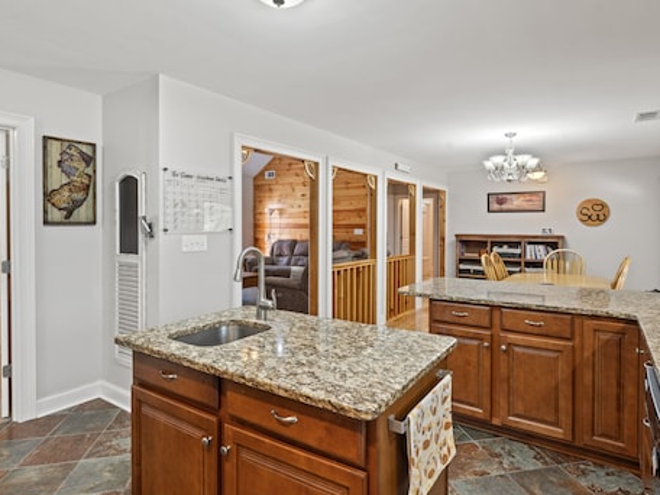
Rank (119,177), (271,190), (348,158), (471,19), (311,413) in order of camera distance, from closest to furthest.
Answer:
(311,413) → (471,19) → (119,177) → (348,158) → (271,190)

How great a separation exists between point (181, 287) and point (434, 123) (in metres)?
2.73

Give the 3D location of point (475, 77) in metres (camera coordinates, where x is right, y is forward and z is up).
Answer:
(0.98, 2.82, 1.15)

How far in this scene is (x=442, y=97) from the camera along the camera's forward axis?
10.8ft

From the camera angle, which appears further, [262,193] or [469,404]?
[262,193]

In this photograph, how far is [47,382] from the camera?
3.10 m

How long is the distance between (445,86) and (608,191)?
15.6 feet

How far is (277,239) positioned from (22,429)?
5.36 m

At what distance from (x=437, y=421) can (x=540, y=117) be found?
134 inches

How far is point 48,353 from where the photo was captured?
10.2ft

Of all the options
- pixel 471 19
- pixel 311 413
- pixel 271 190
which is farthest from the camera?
pixel 271 190

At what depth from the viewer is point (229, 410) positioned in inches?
56.4

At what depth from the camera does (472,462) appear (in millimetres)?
2362

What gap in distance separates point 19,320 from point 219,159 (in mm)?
1706

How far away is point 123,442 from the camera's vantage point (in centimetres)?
269

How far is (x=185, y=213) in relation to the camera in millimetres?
3047

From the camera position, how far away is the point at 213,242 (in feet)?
10.7

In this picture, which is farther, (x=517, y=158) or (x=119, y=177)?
(x=517, y=158)

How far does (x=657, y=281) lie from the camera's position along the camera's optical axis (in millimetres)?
6102

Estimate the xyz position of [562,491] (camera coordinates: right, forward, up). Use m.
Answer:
(1.15, 2.08, -1.20)

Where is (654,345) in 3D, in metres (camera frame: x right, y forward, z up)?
(1.23, 1.56, -0.37)

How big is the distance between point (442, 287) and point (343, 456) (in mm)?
1966
